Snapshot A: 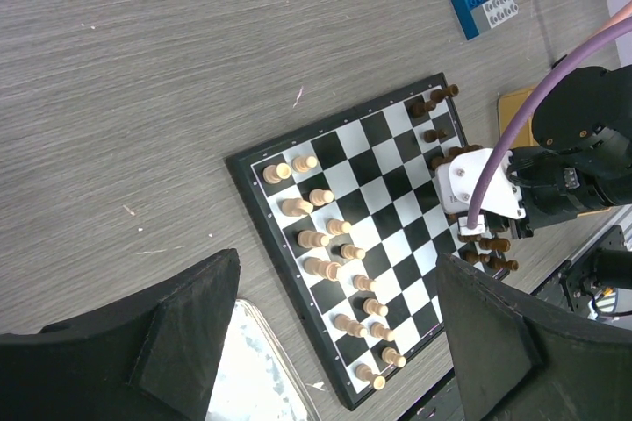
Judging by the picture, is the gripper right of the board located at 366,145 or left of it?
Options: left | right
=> left
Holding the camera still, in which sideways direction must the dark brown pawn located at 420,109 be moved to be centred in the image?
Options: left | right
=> left
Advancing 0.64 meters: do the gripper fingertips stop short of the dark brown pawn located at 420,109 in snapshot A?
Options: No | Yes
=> No
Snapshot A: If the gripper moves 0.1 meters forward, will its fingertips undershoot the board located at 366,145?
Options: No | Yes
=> Yes
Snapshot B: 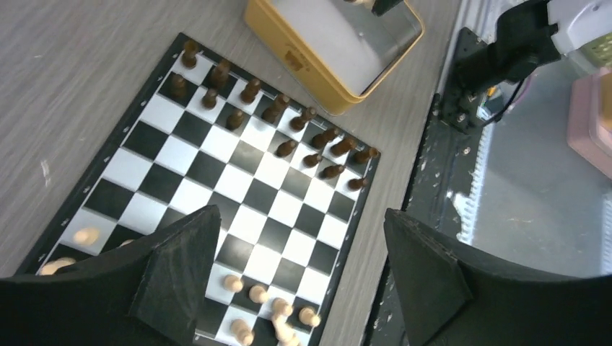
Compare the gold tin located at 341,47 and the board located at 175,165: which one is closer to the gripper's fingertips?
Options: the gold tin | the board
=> the board
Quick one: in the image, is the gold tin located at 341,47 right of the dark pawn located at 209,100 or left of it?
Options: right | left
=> right
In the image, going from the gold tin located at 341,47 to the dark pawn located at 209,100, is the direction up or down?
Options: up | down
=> down
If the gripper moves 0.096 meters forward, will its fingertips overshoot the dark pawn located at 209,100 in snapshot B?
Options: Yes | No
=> No
